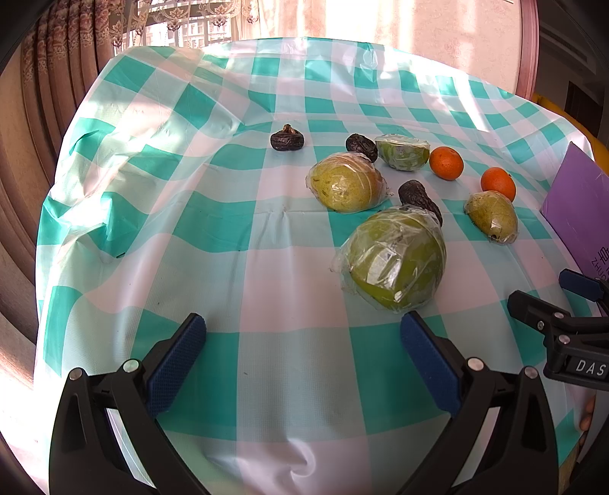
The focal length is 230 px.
Tell me which of the spot at (439, 299) and the spot at (405, 107) is more distant from the lens. Answer: The spot at (405, 107).
Report the depth value at the spot at (152, 300). Answer in mm. Answer: Around 106 mm.
Tell me how far into the scene the spot at (364, 357) sits, measured from the camera. Answer in mm. Answer: Around 103 mm.
